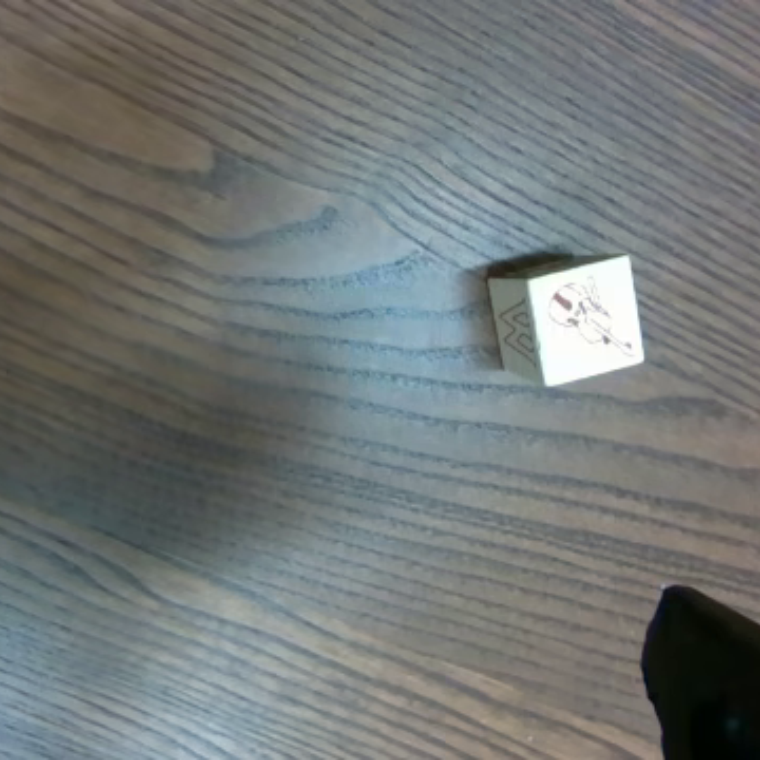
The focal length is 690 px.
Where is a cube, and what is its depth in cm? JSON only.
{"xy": [564, 302], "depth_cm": 18.7}
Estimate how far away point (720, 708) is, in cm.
7.4
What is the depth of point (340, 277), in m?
0.211
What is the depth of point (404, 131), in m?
0.206
